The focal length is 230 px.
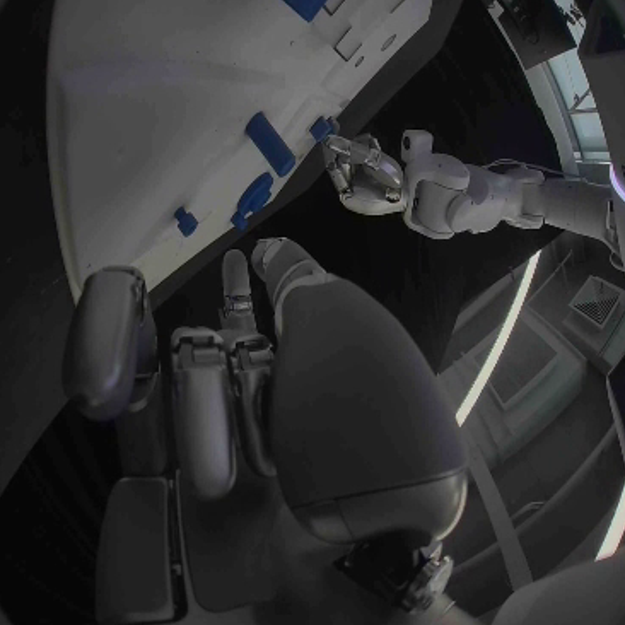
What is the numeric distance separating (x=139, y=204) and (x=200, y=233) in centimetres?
15.2

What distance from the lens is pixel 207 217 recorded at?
21.7 centimetres

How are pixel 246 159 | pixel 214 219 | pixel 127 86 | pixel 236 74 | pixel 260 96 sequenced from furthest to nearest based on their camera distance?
1. pixel 214 219
2. pixel 246 159
3. pixel 260 96
4. pixel 236 74
5. pixel 127 86

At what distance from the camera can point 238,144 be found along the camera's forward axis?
0.137 meters

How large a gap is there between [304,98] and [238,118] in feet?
0.351

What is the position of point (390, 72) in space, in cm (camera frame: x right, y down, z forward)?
(15.3, -35.6, 32.8)

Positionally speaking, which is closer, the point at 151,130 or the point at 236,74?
the point at 151,130

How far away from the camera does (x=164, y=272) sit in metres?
0.222

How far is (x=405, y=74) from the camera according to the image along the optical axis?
17.01 inches

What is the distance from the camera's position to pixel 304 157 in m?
0.378

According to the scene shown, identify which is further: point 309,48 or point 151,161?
point 309,48

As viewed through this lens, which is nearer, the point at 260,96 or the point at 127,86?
the point at 127,86

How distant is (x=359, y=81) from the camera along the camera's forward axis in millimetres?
254

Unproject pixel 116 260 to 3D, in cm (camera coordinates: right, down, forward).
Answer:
(-11.4, -2.4, 10.3)

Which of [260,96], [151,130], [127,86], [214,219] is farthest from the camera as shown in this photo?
[214,219]

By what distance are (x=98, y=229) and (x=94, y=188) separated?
22 mm

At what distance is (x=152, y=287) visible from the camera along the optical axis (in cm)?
22.0

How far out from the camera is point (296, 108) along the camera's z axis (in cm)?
18.6

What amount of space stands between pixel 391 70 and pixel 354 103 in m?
0.107

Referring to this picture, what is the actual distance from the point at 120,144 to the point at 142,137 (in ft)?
0.033

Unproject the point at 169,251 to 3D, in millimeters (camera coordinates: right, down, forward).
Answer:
(-140, -48, 197)

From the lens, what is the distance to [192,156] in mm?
103
